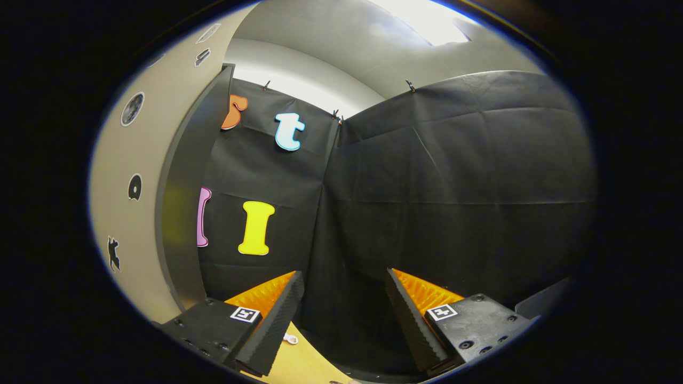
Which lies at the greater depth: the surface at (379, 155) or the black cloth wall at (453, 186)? surface at (379, 155)
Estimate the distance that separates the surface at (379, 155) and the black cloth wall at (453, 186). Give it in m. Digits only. 0.392
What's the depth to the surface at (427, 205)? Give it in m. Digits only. 0.549
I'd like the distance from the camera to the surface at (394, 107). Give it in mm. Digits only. 756
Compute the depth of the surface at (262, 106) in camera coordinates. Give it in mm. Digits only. 762
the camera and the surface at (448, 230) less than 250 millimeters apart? no
